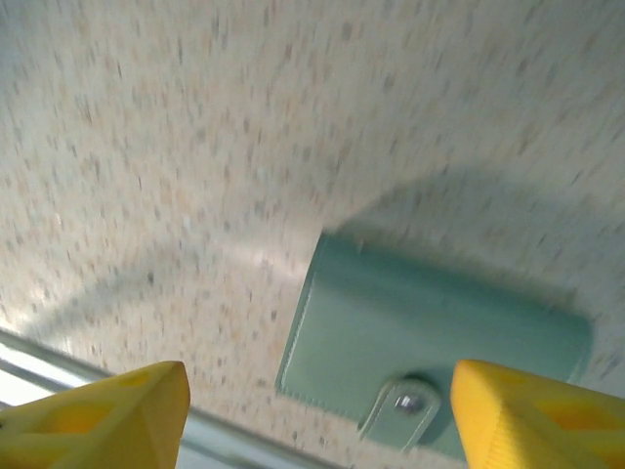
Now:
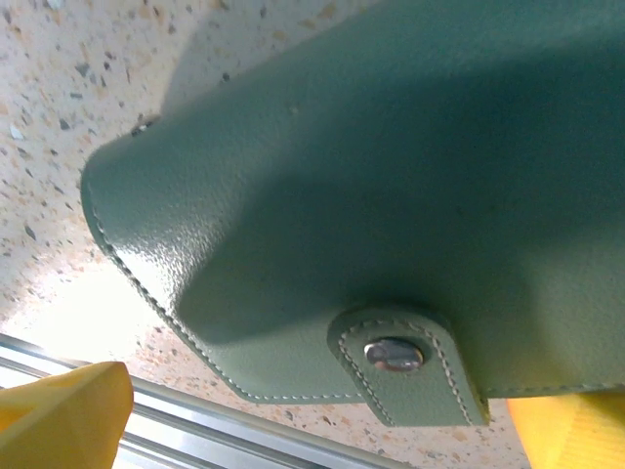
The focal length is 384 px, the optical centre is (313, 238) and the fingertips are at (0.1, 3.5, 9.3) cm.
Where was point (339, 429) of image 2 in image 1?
[315, 431]
